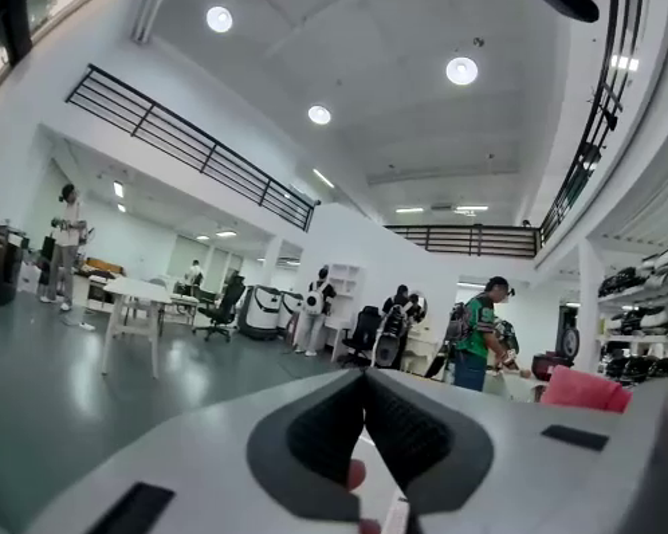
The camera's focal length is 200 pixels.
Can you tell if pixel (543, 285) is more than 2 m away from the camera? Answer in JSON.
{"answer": true}
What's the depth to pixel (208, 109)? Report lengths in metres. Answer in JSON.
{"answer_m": 3.31}
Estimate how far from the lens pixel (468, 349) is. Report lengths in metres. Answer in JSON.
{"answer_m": 1.50}
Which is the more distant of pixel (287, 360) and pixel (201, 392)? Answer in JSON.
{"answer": "pixel (287, 360)"}
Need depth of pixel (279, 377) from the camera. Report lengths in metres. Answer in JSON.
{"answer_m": 2.43}
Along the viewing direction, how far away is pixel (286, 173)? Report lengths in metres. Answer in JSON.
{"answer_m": 5.00}
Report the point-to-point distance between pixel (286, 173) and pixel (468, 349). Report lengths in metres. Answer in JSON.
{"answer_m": 5.31}
